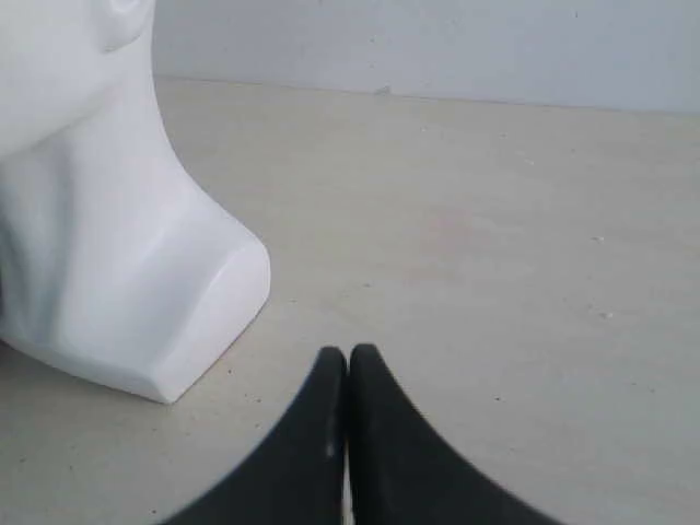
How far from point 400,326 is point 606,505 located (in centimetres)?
15.3

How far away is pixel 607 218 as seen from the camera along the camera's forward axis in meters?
0.450

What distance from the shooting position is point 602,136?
0.566m

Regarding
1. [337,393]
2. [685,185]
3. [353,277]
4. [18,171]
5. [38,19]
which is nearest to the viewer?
[337,393]

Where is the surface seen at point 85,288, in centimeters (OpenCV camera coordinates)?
(-14.5, 2.8, 29.9)

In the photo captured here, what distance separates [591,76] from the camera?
1.940ft

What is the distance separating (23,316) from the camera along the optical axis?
31.1cm

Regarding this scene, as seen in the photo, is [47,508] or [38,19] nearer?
[38,19]

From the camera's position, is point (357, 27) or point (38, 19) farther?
point (357, 27)

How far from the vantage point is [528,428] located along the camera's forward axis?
30.0 cm

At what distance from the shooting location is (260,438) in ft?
1.001

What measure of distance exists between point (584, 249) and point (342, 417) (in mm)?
379

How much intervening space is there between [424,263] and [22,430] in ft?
0.936

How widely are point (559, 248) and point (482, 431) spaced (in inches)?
7.14

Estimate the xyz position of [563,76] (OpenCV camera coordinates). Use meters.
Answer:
(0.238, -0.179, 0.602)

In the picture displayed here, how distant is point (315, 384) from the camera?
0.316 ft

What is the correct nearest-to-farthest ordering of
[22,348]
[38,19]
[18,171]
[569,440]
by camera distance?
[38,19] < [18,171] < [569,440] < [22,348]

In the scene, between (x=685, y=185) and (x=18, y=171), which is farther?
(x=685, y=185)

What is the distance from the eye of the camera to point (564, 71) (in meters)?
0.598

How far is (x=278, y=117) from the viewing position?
0.659 meters

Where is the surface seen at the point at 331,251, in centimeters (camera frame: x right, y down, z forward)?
(-1.4, 1.1, 43.9)

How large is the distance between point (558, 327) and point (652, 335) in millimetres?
57

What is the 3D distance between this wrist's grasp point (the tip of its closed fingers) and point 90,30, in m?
0.186

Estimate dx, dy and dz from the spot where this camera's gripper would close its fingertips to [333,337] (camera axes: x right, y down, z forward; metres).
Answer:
(-0.010, 0.035, 0.243)

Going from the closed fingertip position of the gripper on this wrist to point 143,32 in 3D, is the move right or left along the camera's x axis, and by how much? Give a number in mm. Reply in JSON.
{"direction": "left", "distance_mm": 94}

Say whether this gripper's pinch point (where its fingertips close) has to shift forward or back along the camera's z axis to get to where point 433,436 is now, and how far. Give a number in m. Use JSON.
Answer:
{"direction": "back", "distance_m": 0.040}

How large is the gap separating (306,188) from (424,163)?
124 millimetres
